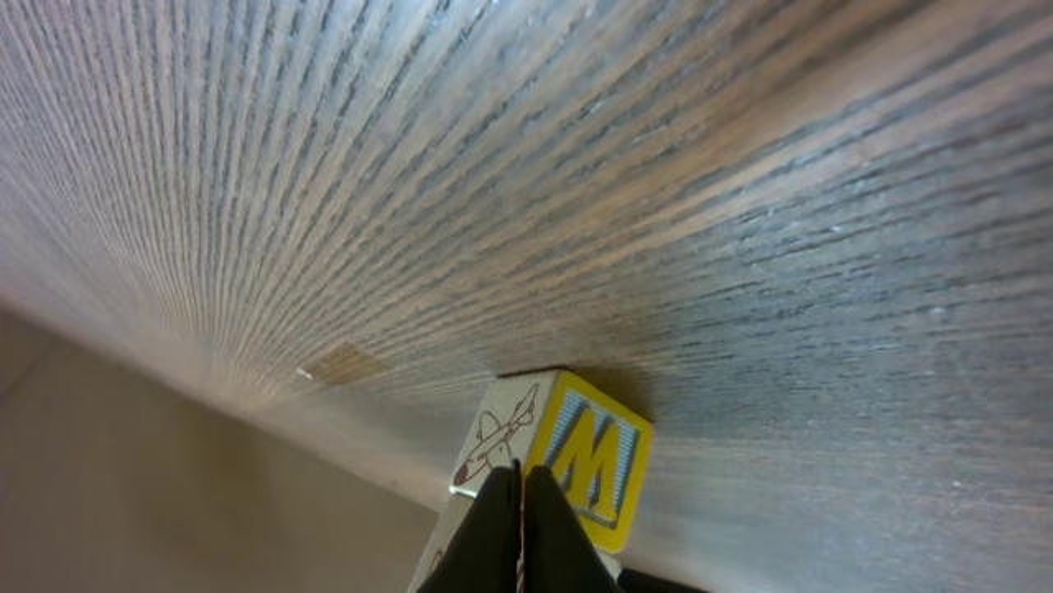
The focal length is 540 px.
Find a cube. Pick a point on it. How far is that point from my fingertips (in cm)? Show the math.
Where the fingertips would meet: at (520, 491), depth ≈ 9.5 cm
Cube: at (550, 422), depth ≈ 11.0 cm
Ahead = object depth - fingertip depth = 11.0 - 9.5 = 1.5 cm
Right of the fingertips ≈ 0.6 cm
Down from the fingertips ≈ -0.9 cm
Distance = √(ahead² + right² + down²) = √(1.5² + 0.6² + (-0.9)²) = 1.8 cm
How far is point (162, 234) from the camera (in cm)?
14.3
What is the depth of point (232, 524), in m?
0.663
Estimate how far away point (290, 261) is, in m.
0.123
